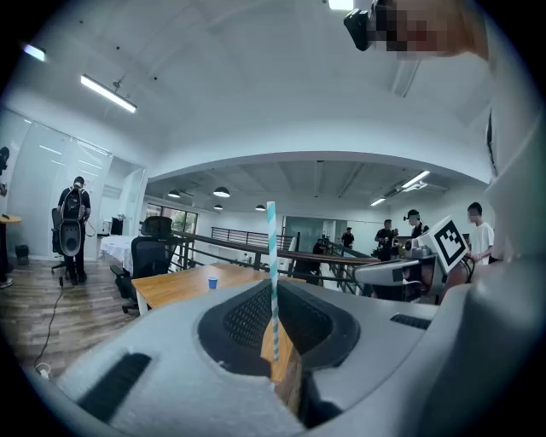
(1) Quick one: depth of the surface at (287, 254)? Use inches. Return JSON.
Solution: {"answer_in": 53.9}
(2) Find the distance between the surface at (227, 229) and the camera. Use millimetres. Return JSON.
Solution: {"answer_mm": 7622}
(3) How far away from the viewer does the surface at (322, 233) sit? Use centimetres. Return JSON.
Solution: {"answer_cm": 637.2}
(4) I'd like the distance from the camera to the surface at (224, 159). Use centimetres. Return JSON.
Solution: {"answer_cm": 175.3}
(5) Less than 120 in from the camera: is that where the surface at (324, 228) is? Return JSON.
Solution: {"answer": false}
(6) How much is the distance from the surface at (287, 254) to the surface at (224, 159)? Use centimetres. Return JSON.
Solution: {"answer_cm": 160.2}
